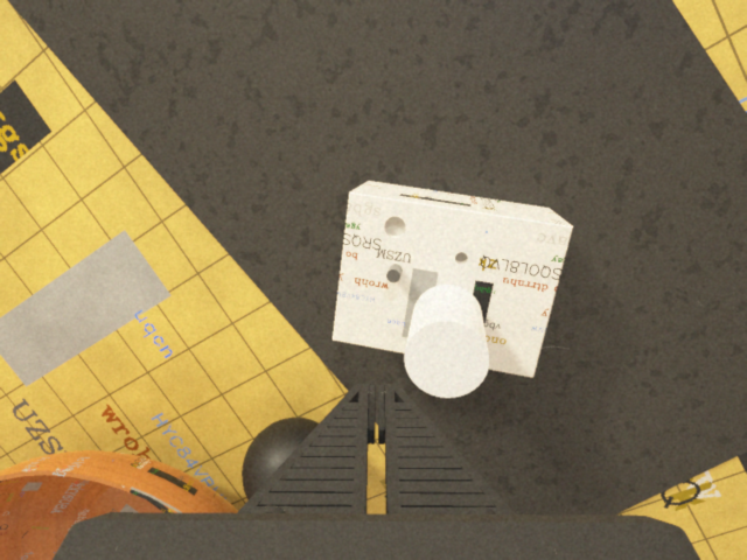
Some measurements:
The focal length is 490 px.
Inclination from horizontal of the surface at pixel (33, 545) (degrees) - 39°
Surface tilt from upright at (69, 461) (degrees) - 10°
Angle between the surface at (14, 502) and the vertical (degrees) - 43°
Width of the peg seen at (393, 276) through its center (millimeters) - 6 millimeters
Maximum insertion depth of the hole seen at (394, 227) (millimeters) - 4 millimeters
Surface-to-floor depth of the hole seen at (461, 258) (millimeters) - 4 millimeters
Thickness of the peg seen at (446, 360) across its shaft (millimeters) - 29 millimeters
